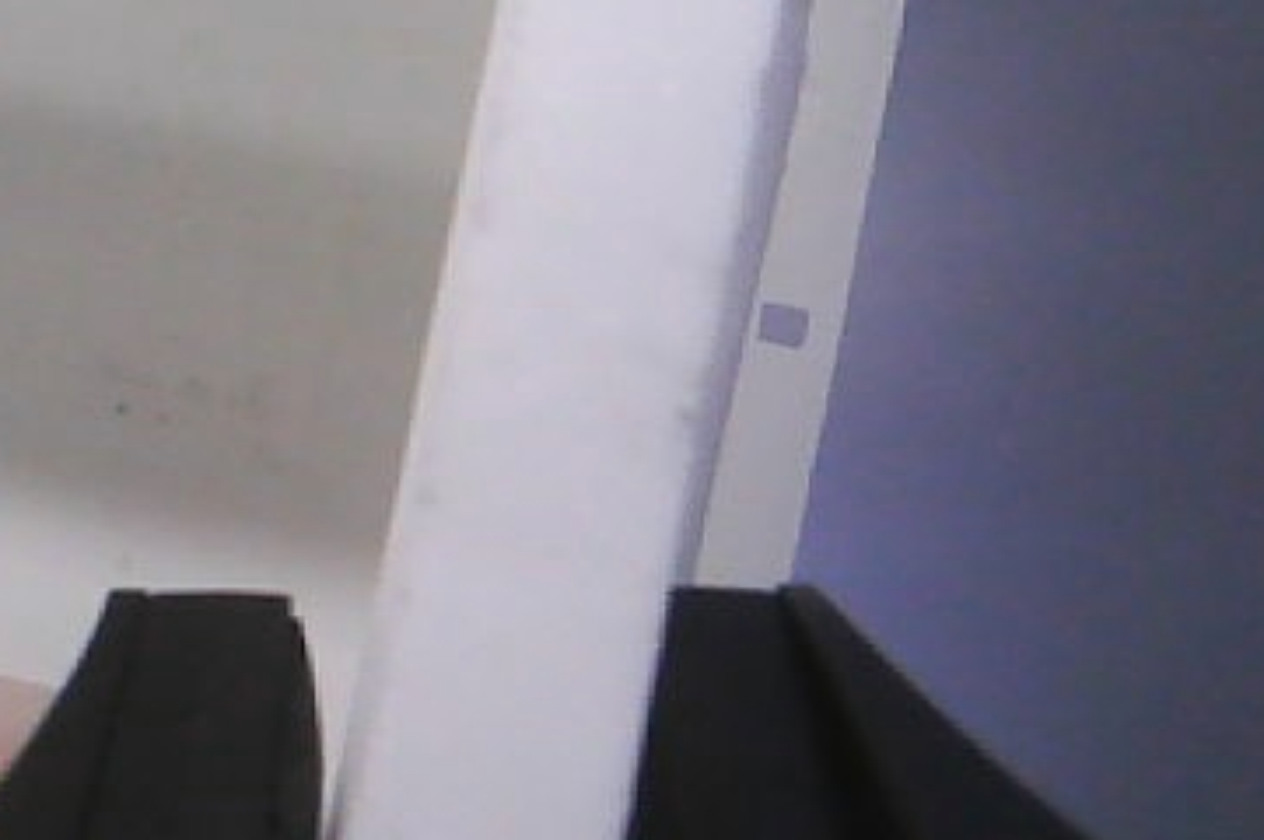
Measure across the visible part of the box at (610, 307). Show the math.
Real size ≈ 1.6 cm
Edges: (443, 272), (741, 335)
Size in the image = √((741 - 443)² + (335 - 272)²) = 305 px
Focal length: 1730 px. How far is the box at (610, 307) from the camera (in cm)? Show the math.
Depth = focal length × real size / size in the image = 1730 × 1.6 / 305 = 9.1 cm
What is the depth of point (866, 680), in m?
0.098
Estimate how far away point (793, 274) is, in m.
0.239
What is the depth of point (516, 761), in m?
0.085
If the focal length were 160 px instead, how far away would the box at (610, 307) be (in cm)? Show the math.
Depth = focal length × real size / size in the image = 160 × 1.6 / 305 = 0.8 cm
